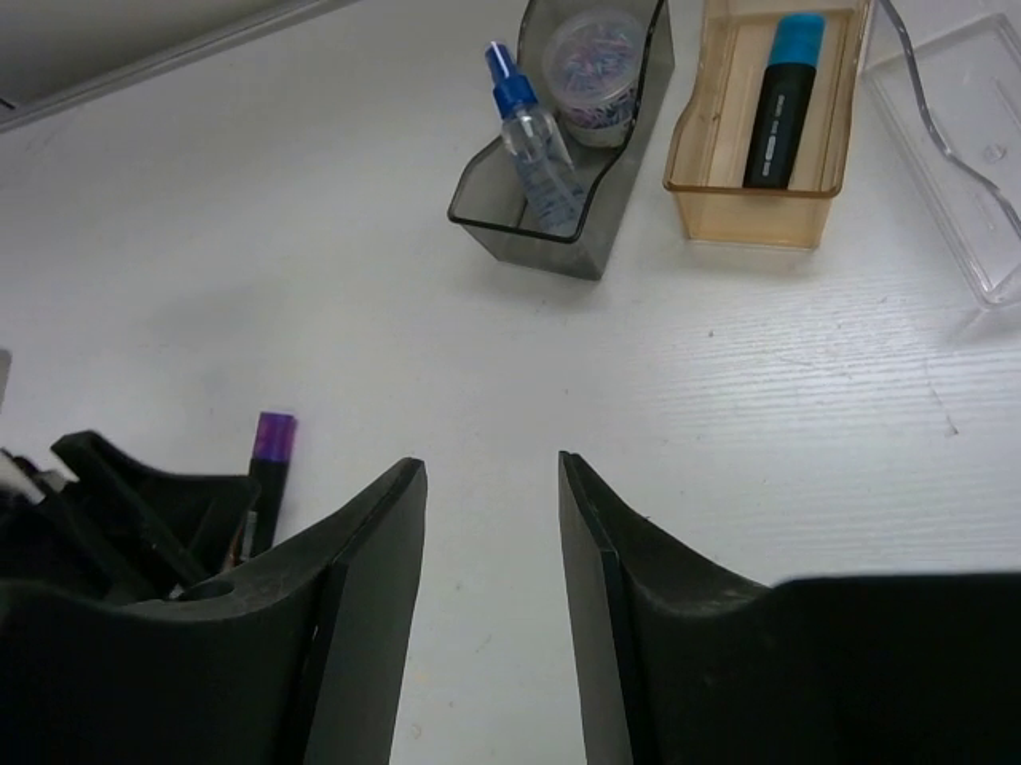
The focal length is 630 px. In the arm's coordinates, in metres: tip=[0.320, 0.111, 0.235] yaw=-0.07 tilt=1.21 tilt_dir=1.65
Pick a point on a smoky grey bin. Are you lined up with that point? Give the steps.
Smoky grey bin: at (479, 201)
Going straight down, the gripper lands at: (647, 533)
Error right in the picture ≈ -0.072 m
Error up in the picture ≈ 0.183 m
Picture right, in the arm's axes = (cos(yaw), sin(yaw)) = (cos(-0.07), sin(-0.07)) = (0.998, -0.070)
Picture up, in the arm's axes = (-sin(yaw), cos(yaw)) = (0.070, 0.998)
Move = error right · picture right + error up · picture up = -0.072 · (0.998, -0.070) + 0.183 · (0.070, 0.998) = (-0.059, 0.188) m
Target = tip + move = (0.320, 0.111) + (-0.059, 0.188) = (0.261, 0.299) m
Length of the move = √((-0.059)² + 0.188²) = 0.197 m
Lined up (within 0.02 m)? 0.197 ≥ 0.02, so no
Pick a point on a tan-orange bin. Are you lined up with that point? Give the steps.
Tan-orange bin: at (702, 150)
Going straight down, the gripper lands at: (647, 533)
Error right in the picture ≈ 0.051 m
Error up in the picture ≈ 0.215 m
Picture right, in the arm's axes = (cos(yaw), sin(yaw)) = (cos(-0.07), sin(-0.07)) = (0.998, -0.070)
Picture up, in the arm's axes = (-sin(yaw), cos(yaw)) = (0.070, 0.998)
Move = error right · picture right + error up · picture up = 0.051 · (0.998, -0.070) + 0.215 · (0.070, 0.998) = (0.066, 0.211) m
Target = tip + move = (0.320, 0.111) + (0.066, 0.211) = (0.386, 0.322) m
Length of the move = √(0.066² + 0.211²) = 0.221 m
Lined up (within 0.02 m)? 0.221 ≥ 0.02, so no
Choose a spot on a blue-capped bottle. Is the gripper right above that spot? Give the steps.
Blue-capped bottle: at (533, 142)
Going straight down, the gripper lands at: (647, 533)
Error right in the picture ≈ -0.037 m
Error up in the picture ≈ 0.210 m
Picture right, in the arm's axes = (cos(yaw), sin(yaw)) = (cos(-0.07), sin(-0.07)) = (0.998, -0.070)
Picture up, in the arm's axes = (-sin(yaw), cos(yaw)) = (0.070, 0.998)
Move = error right · picture right + error up · picture up = -0.037 · (0.998, -0.070) + 0.210 · (0.070, 0.998) = (-0.022, 0.212) m
Target = tip + move = (0.320, 0.111) + (-0.022, 0.212) = (0.298, 0.323) m
Length of the move = √((-0.022)² + 0.212²) = 0.213 m
Lined up (within 0.02 m)? 0.213 ≥ 0.02, so no
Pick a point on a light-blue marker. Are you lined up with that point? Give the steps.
Light-blue marker: at (784, 104)
Going straight down, the gripper lands at: (647, 533)
Error right in the picture ≈ 0.097 m
Error up in the picture ≈ 0.222 m
Picture right, in the arm's axes = (cos(yaw), sin(yaw)) = (cos(-0.07), sin(-0.07)) = (0.998, -0.070)
Picture up, in the arm's axes = (-sin(yaw), cos(yaw)) = (0.070, 0.998)
Move = error right · picture right + error up · picture up = 0.097 · (0.998, -0.070) + 0.222 · (0.070, 0.998) = (0.112, 0.215) m
Target = tip + move = (0.320, 0.111) + (0.112, 0.215) = (0.432, 0.326) m
Length of the move = √(0.112² + 0.215²) = 0.242 m
Lined up (within 0.02 m)? 0.242 ≥ 0.02, so no
